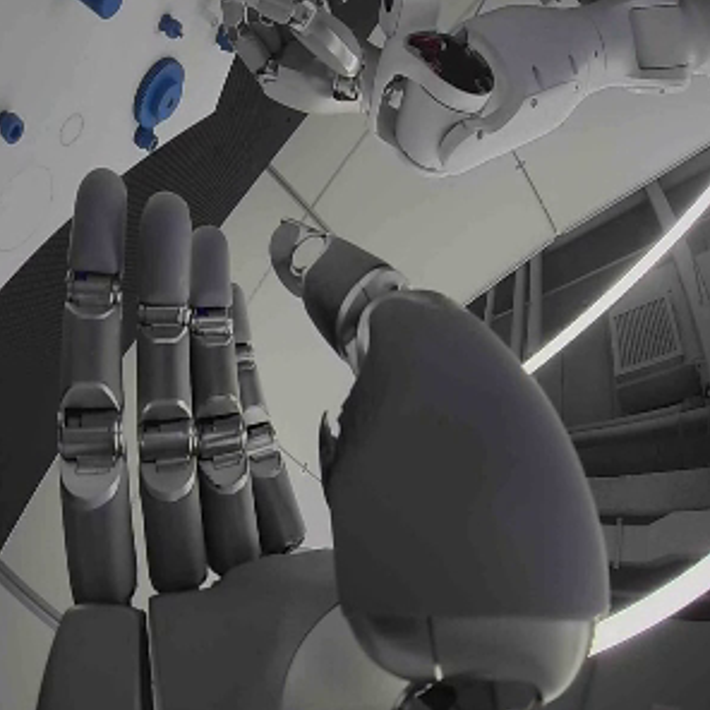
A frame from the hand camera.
[request] What is the distance between point column 145, row 157 and point column 591, row 231, measured point to point, in millimeters?
[reply] 4429 millimeters
[request] What is the distance between point column 224, row 77 and point column 516, row 322, measured point to point, in millimeters?
[reply] 3394 millimeters
[request] What is the distance between point column 41, row 466 and point column 567, row 274, measured point to point, in millimeters?
[reply] 4337 millimeters
[request] Need depth of point column 567, row 274 from the camera. I need it in millimeters.
[reply] 3319 millimeters
[request] Report the depth value at point column 145, row 157. I need it in millimeters.
[reply] 296 millimeters
[request] Along the viewing direction, how far away is point column 224, row 77, in millimeters?
[reply] 355 millimeters
[request] I'd like the distance from the camera to point column 516, row 322. I need it in millimeters.
[reply] 3190 millimeters
[request] Estimate the distance between the camera and point column 128, row 77. I need it in millimeters.
[reply] 190 millimeters
